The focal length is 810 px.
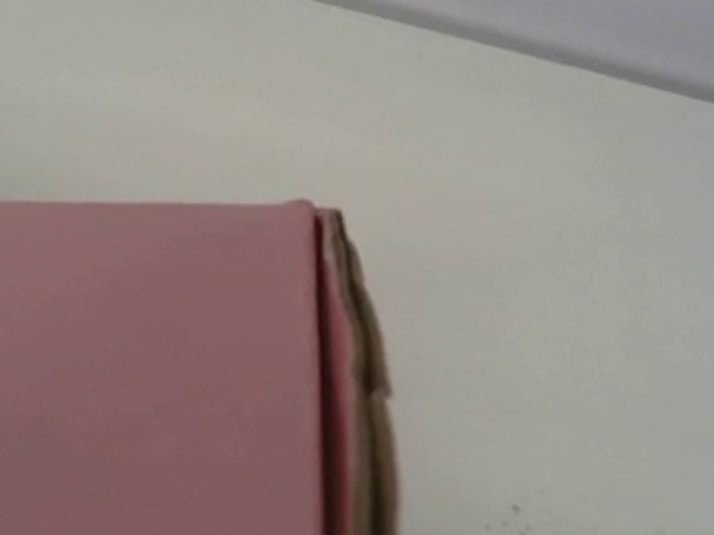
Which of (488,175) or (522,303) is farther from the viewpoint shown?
(488,175)

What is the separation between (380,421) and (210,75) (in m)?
0.183

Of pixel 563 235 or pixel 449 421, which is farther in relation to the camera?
pixel 563 235

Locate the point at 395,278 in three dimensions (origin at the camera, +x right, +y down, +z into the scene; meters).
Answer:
(0.015, 0.005, 0.329)

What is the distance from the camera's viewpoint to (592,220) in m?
0.394

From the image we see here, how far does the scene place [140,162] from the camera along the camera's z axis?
0.323 metres

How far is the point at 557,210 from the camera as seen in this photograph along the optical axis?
1.279ft

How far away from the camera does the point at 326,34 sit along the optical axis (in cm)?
41.7

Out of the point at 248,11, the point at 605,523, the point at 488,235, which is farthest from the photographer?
the point at 248,11

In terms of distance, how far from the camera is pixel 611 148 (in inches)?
17.15

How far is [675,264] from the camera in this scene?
1.294ft

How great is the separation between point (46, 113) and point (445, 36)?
0.223 meters

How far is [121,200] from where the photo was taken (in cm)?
30.7

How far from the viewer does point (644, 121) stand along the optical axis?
461 millimetres

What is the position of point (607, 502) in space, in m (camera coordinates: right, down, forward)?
(0.090, 0.085, 0.296)

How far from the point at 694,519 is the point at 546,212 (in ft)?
0.486

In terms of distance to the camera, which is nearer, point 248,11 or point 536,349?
point 536,349

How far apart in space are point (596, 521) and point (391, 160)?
17.5 cm

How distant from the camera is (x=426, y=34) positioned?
446 millimetres

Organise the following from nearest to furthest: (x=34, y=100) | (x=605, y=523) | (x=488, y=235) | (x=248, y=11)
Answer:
1. (x=605, y=523)
2. (x=34, y=100)
3. (x=488, y=235)
4. (x=248, y=11)

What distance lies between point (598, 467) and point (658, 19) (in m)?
0.262

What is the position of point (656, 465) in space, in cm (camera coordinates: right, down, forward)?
(11.3, 7.6, 31.5)

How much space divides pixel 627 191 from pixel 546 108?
61 mm
